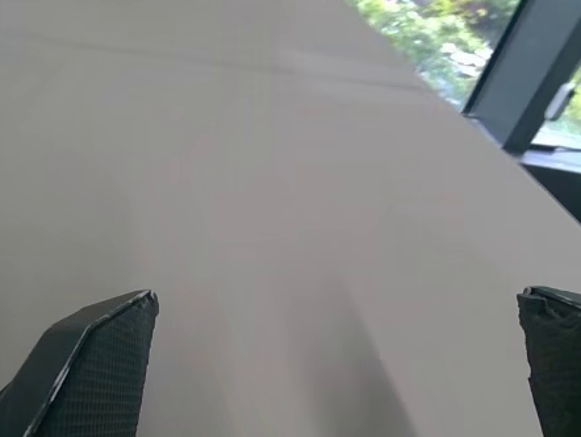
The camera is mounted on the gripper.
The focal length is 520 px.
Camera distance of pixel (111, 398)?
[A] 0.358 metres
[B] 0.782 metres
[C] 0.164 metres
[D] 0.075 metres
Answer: [D]
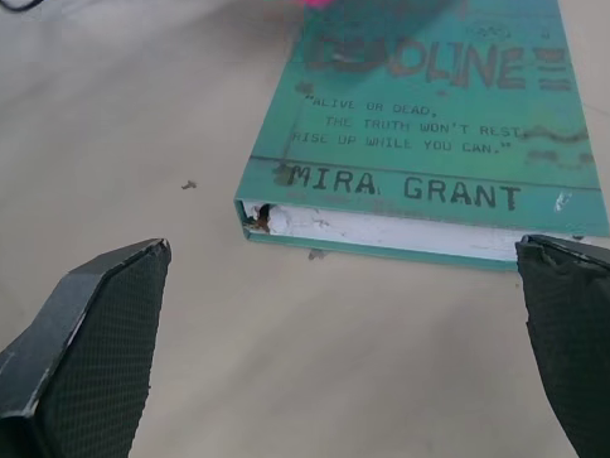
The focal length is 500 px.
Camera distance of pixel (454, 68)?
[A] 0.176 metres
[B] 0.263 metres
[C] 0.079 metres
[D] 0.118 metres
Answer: [B]
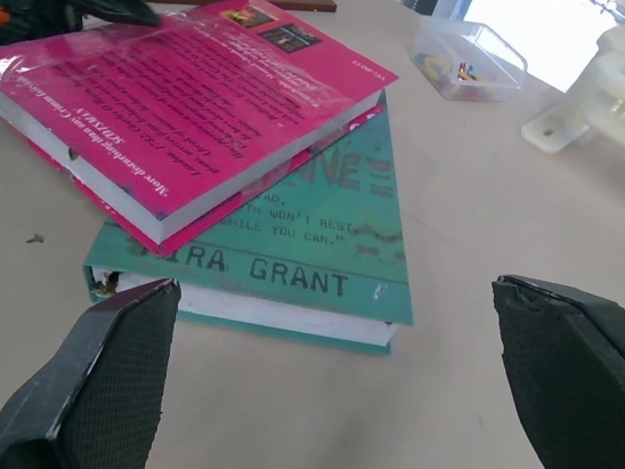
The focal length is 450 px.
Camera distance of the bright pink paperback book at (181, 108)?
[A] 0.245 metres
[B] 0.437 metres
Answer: [A]
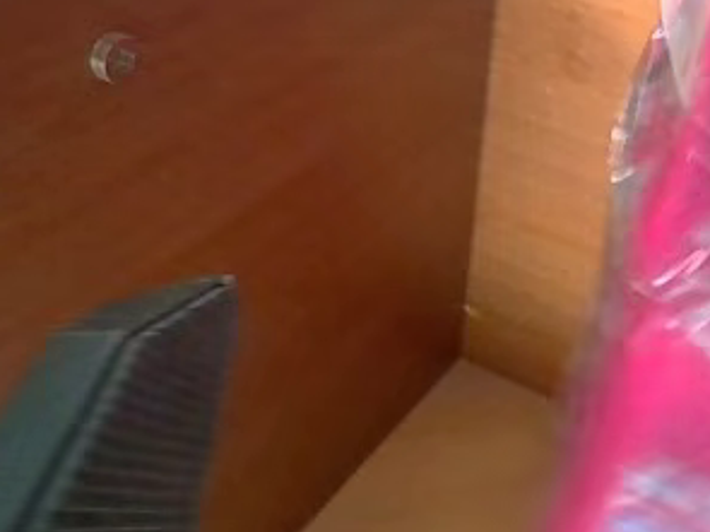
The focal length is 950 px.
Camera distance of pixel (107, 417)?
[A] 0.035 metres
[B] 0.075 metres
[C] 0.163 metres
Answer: [B]
